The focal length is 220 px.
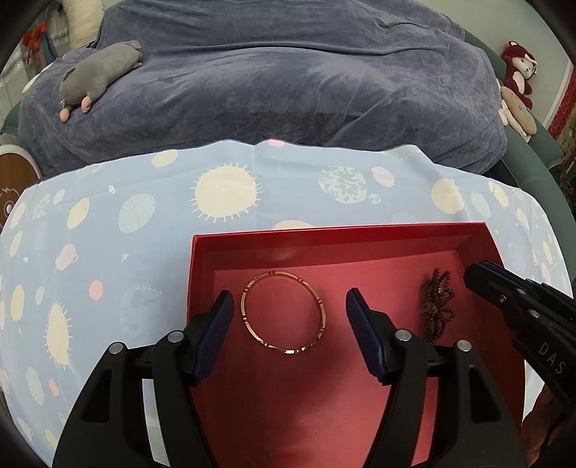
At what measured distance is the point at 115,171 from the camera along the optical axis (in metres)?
0.210

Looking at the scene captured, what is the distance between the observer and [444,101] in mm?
573

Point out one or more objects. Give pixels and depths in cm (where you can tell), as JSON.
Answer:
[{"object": "red box", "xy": [360, 236], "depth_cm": 13.9}, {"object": "planet-print tablecloth", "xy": [108, 234], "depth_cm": 16.6}, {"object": "gold bangle", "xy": [283, 311]}]

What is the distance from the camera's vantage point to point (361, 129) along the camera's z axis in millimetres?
614

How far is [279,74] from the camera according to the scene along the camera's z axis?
512mm

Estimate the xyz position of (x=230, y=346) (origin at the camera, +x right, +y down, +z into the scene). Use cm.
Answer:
(-3.9, 7.6, 13.1)

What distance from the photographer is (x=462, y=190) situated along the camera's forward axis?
0.240m

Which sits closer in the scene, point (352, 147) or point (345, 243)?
point (345, 243)

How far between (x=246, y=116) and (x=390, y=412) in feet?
2.152

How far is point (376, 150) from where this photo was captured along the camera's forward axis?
68.0cm

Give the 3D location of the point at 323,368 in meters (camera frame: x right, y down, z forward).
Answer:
(0.024, 0.090, 0.128)

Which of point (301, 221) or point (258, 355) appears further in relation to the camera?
point (301, 221)

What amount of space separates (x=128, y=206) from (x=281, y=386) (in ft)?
0.707

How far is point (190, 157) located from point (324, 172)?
14.9cm

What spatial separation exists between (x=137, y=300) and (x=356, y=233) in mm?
171

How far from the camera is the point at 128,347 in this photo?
0.391ft

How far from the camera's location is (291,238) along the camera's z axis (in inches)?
5.23
